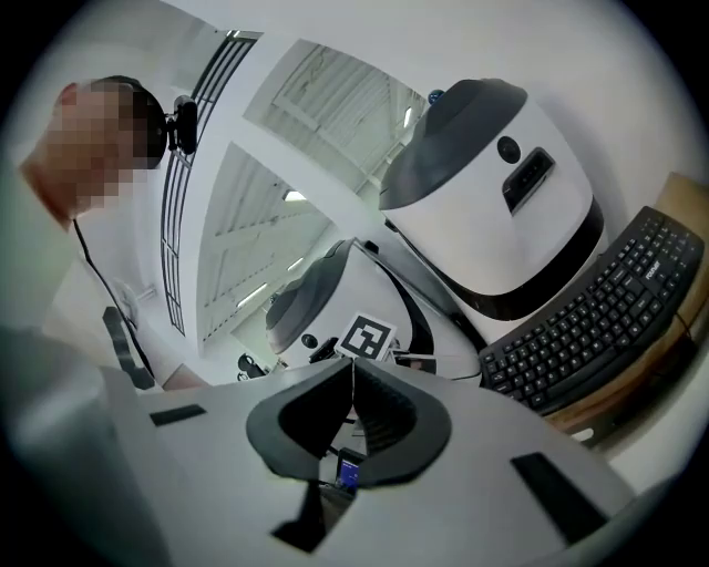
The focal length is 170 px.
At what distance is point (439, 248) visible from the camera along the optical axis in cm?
38.1

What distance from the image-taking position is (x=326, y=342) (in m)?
0.443

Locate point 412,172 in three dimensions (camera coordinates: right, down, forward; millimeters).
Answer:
(116, -229, 307)

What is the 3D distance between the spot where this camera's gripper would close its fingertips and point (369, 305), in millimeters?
377

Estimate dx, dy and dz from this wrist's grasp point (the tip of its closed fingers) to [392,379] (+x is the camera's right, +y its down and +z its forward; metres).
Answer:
(0.024, -0.005, -0.032)

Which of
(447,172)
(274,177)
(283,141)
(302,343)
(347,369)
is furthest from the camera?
(274,177)

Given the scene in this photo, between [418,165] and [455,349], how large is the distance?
61.1 cm

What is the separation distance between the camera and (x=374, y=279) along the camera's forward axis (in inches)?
20.12

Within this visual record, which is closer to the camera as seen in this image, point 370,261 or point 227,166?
point 370,261

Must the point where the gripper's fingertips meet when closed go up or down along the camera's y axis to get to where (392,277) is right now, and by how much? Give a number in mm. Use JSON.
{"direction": "up", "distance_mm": 66}

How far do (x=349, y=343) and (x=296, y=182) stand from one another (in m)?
1.120

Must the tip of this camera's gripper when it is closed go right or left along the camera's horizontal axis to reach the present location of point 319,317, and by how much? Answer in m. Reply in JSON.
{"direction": "left", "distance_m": 0.090}

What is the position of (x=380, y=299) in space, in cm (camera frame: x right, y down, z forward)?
(7.0, 5.4, 49.9)

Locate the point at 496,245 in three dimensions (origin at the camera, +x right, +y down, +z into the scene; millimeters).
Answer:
(292, -76, 289)

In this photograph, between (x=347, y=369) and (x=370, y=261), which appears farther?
(x=370, y=261)

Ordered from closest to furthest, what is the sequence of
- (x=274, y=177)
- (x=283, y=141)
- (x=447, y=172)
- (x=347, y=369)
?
(x=347, y=369) → (x=447, y=172) → (x=283, y=141) → (x=274, y=177)

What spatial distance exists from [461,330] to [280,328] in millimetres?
695

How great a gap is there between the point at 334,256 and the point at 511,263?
44.9 centimetres

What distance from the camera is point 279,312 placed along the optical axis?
0.437 meters

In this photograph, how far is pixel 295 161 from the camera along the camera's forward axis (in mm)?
923

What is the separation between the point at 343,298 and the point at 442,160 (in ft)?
1.274

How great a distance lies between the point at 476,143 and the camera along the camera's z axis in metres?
0.215

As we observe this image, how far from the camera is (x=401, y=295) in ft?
1.731

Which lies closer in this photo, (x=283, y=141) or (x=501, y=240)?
(x=501, y=240)

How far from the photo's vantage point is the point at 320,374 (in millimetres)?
79

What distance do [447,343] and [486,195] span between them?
1.618 feet

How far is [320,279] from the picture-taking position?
17.31 inches
